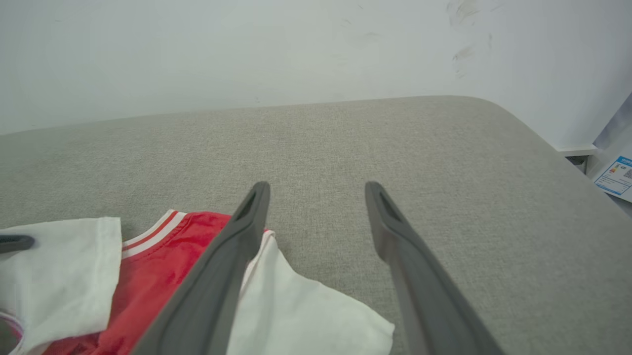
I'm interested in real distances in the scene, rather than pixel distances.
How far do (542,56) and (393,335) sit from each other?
0.689m

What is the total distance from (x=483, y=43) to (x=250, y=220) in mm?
637

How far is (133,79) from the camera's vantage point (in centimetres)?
54.1

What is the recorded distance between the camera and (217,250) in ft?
0.243

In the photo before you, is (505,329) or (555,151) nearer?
(505,329)

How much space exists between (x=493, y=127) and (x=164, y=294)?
0.423m

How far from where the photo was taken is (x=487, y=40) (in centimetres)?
49.5

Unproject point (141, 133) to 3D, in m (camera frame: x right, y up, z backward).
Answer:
(-0.268, 0.064, -0.369)

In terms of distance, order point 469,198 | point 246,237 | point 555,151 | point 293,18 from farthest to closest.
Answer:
1. point 293,18
2. point 555,151
3. point 469,198
4. point 246,237

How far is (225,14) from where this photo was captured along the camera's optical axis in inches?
18.25

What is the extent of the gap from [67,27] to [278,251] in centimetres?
66.9

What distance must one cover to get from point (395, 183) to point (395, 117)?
147 mm

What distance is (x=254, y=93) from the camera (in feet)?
1.869

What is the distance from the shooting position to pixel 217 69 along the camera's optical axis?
20.95 inches

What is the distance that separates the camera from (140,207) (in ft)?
0.806

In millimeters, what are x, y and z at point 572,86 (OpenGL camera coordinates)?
(631, 217, -555)

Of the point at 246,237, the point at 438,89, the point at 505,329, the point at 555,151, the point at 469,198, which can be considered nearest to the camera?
the point at 246,237

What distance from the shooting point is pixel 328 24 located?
1.572 feet

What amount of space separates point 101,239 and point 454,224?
0.304 meters

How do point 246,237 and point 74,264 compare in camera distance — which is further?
point 74,264

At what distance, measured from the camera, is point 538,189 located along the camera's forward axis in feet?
0.797

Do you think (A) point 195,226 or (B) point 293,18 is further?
(B) point 293,18

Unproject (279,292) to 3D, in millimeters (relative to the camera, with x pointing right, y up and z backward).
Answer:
(-26, -88, -179)
